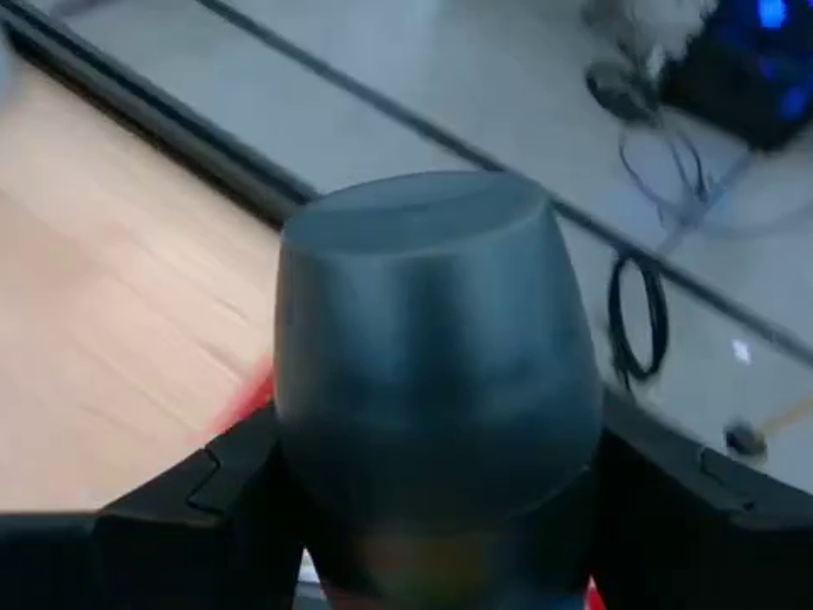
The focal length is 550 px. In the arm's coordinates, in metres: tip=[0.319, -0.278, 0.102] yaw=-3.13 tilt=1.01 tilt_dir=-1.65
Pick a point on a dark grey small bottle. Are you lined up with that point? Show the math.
Dark grey small bottle: at (424, 339)
Spot straight below the gripper: (430, 402)
Offset right in the image ~ -0.010 m
Offset up in the image ~ -0.013 m (as if seen from straight overhead; perspective puts the point's pixel above the landing spot)
Image right, in the arm's axes = (cos(yaw), sin(yaw)) = (cos(-3.13), sin(-3.13)) = (-1.000, -0.012)
Image up, in the arm's axes = (-sin(yaw), cos(yaw)) = (0.012, -1.000)
Move = offset right * image right + offset up * image up = -0.010 * (-1.000, -0.012) + (-0.013) * (0.012, -1.000) = (0.010, 0.013) m
Target = tip + move = (0.319, -0.278) + (0.010, 0.013) = (0.329, -0.265) m
Distance to move = sqrt(0.010**2 + 0.013**2) = 0.016 m
Lined up (within 0.02 m)? 0.016 < 0.02, so yes
